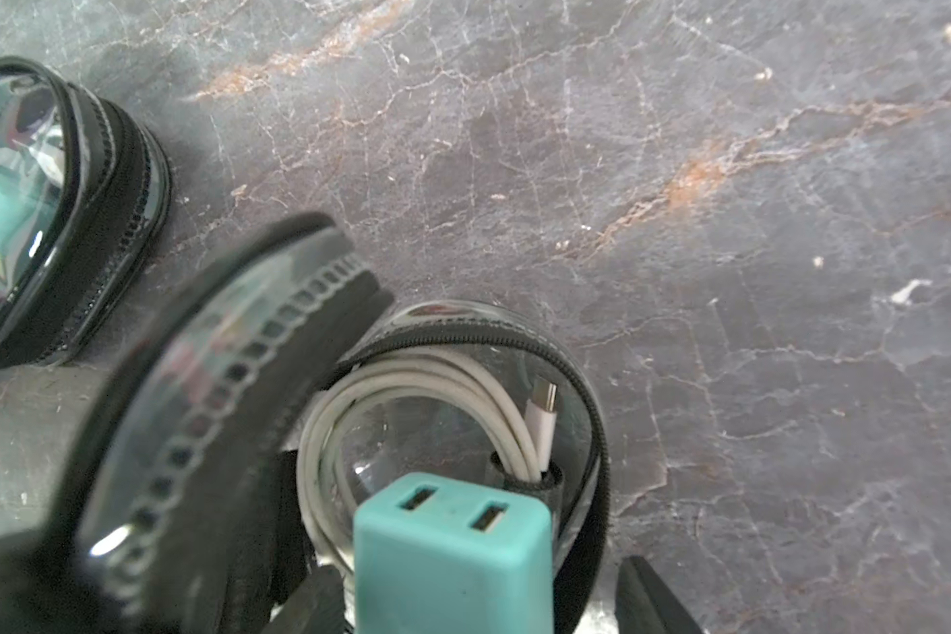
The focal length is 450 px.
To point straight at the teal adapter at (451, 541), the robot's hand shifts in its camera picture up.
Measured left/right from the fingertips, the teal adapter at (451, 541) sits 4mm left.
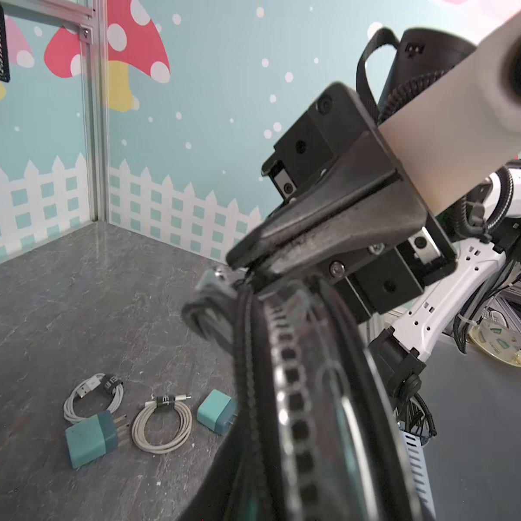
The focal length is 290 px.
To point straight at the teal adapter at (96, 435), the robot's hand shifts in its camera picture down.
Measured left/right from the fingertips, the teal adapter at (96, 435) sits 250mm left.
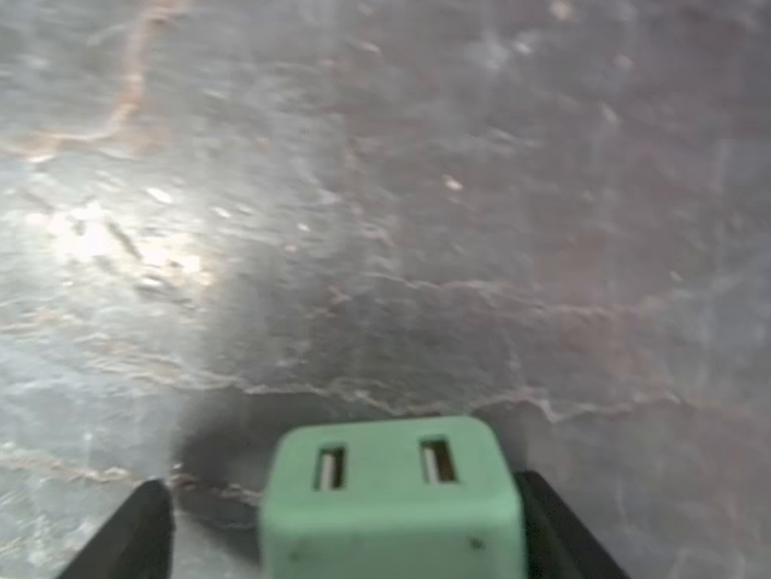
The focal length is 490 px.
To point straight at the teal-green cube adapter at (392, 503), the robot's hand shifts in its camera picture up.
Measured left/right from the fingertips, the teal-green cube adapter at (392, 503) sits 8mm right.
